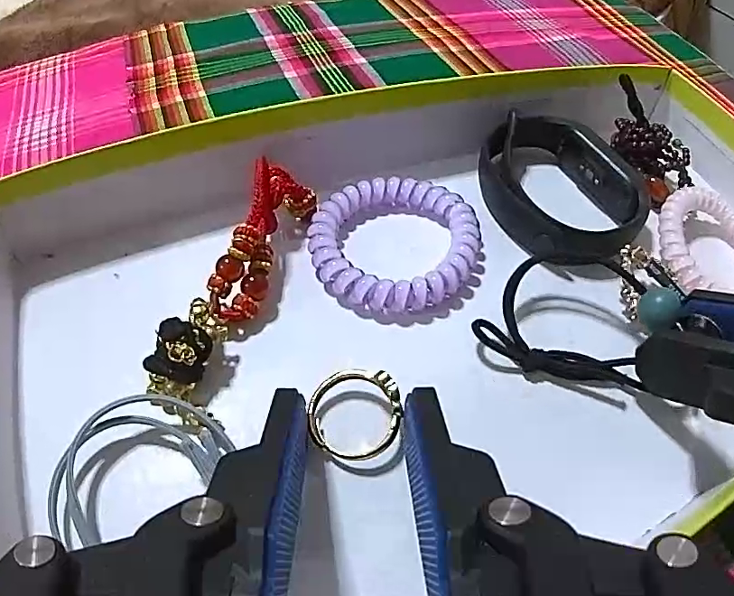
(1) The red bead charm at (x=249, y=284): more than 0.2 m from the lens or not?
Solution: no
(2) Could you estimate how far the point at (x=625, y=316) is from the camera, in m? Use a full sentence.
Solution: Relative to the camera, the point at (x=625, y=316) sits at a depth of 0.160 m.
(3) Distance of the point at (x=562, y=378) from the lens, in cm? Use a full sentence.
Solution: Seen from the camera, the point at (x=562, y=378) lies at a depth of 14.6 cm.
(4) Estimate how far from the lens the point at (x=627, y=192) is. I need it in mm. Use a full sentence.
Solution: The distance between the lens and the point at (x=627, y=192) is 177 mm.
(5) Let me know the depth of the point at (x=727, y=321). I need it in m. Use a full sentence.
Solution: The distance between the lens and the point at (x=727, y=321) is 0.130 m.
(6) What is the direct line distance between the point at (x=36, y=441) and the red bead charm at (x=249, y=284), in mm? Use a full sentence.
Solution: The distance separating the point at (x=36, y=441) and the red bead charm at (x=249, y=284) is roughly 73 mm.
